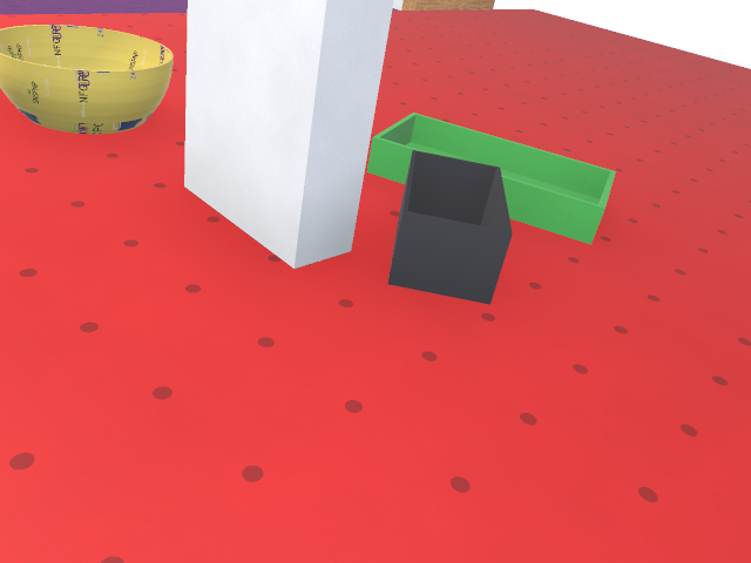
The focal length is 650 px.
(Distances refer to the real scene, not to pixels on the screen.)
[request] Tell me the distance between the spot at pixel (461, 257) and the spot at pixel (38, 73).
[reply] 19.8cm.
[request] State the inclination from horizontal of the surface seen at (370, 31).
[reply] 90 degrees.
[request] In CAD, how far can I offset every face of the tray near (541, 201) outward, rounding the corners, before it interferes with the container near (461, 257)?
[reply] 2.0cm.
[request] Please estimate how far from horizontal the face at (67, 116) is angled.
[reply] 60 degrees.
